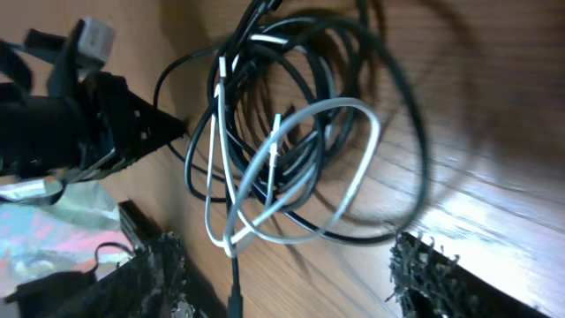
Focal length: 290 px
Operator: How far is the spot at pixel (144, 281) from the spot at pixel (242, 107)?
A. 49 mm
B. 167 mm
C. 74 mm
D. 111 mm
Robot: B
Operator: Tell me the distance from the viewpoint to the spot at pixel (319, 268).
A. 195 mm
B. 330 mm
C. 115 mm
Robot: A
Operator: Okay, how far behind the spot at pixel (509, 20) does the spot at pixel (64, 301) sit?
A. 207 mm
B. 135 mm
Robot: A
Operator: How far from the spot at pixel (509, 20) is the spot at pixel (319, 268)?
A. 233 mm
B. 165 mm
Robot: B
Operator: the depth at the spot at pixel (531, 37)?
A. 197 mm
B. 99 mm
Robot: B
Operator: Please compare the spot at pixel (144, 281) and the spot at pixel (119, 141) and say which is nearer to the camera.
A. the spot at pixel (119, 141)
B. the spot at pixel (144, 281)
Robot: B
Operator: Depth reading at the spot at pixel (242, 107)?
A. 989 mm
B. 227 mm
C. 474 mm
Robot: B
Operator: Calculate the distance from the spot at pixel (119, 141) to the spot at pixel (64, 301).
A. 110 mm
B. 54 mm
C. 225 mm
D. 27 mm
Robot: C
